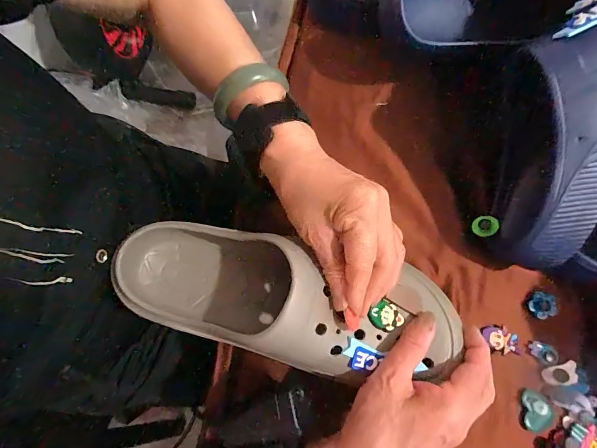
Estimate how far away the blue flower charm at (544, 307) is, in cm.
32.5
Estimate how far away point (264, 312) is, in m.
0.23
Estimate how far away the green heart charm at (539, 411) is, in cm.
29.4
